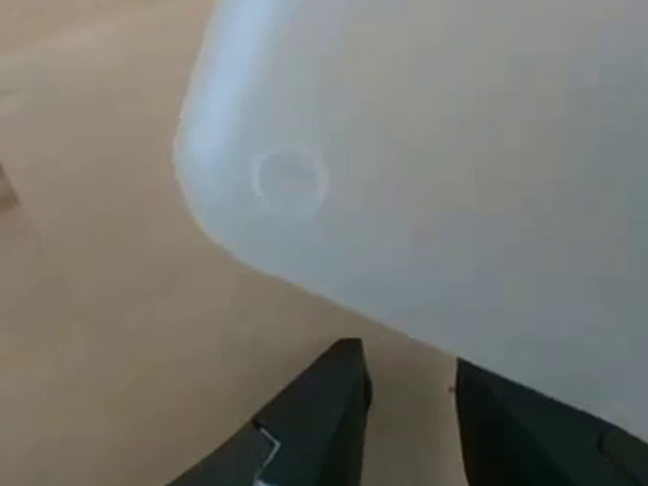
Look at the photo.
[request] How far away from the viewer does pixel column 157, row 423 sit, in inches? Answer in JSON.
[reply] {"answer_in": 4.1}
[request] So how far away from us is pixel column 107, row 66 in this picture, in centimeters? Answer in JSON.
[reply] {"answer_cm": 11.1}
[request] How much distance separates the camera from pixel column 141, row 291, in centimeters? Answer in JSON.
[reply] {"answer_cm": 10.7}
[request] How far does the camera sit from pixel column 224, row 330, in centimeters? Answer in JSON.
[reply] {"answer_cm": 10.9}
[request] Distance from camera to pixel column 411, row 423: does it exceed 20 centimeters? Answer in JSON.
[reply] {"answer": false}
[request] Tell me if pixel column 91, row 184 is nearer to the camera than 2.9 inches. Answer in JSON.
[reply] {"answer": false}
